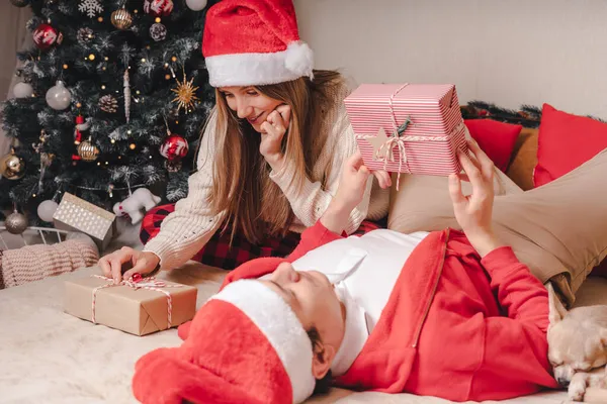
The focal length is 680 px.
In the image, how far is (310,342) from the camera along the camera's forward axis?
1056 millimetres

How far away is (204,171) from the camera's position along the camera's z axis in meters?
2.12

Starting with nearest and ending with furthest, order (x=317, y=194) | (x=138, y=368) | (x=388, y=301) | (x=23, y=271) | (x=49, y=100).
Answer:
1. (x=138, y=368)
2. (x=388, y=301)
3. (x=317, y=194)
4. (x=23, y=271)
5. (x=49, y=100)

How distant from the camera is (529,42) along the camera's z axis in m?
2.56

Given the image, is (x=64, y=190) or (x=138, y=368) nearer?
(x=138, y=368)

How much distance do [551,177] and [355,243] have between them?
3.53 ft

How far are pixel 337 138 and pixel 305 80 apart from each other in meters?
0.20

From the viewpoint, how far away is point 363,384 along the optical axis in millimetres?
1217

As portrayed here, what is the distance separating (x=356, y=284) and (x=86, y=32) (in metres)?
2.17

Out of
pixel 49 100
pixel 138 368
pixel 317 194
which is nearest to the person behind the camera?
pixel 138 368

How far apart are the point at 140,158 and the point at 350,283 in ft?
6.65

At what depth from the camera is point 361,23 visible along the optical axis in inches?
119

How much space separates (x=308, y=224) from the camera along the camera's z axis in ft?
6.76

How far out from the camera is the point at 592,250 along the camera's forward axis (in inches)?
65.7

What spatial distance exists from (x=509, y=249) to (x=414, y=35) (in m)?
1.66

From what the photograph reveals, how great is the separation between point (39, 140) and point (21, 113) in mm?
146

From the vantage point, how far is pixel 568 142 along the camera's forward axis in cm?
219

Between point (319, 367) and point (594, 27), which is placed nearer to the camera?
point (319, 367)

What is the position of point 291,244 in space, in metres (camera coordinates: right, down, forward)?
(-0.04, 0.14, 2.30)

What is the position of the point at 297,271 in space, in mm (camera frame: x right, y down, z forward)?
(-10, 119, 1177)

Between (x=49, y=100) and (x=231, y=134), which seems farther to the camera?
(x=49, y=100)

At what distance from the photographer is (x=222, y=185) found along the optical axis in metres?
2.03

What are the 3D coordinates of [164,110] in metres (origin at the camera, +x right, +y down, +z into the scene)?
(-0.60, -0.39, 2.94)
